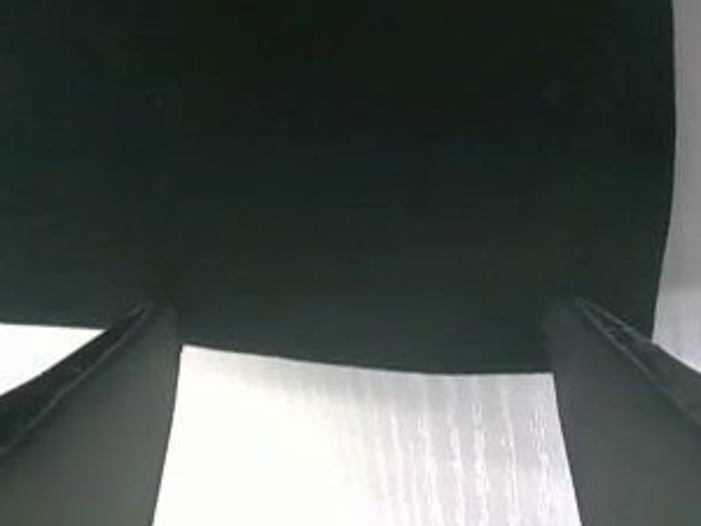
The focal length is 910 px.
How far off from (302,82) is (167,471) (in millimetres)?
117

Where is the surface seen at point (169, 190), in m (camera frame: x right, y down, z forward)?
(-0.032, -0.013, 0.161)

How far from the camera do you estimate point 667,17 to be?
0.120 metres

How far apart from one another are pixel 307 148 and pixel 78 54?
0.043 meters

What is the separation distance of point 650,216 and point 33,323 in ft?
0.418

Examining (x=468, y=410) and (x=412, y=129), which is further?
(x=468, y=410)

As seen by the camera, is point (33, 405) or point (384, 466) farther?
point (384, 466)

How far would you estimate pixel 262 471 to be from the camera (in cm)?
20.7

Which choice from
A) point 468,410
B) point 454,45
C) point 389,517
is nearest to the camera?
point 454,45

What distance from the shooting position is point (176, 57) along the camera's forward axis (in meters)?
0.147

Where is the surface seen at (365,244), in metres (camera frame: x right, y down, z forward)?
(0.003, -0.003, 0.153)

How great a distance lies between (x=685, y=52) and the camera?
0.128 m

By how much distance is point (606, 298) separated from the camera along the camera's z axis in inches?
5.62

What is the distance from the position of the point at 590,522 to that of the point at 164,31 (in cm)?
9.9

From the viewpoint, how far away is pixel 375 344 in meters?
0.164

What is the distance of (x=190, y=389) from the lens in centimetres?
20.4

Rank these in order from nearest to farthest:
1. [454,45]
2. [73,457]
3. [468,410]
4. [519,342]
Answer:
[73,457], [454,45], [519,342], [468,410]

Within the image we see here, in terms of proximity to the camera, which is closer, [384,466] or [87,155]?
[87,155]

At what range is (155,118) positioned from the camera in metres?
0.154

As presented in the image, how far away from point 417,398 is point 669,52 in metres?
0.085

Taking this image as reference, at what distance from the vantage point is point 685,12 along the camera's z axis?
126 mm

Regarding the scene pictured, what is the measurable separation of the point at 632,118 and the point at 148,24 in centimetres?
7.7

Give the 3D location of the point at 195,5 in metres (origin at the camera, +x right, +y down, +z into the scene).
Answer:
(-0.024, -0.040, 0.141)
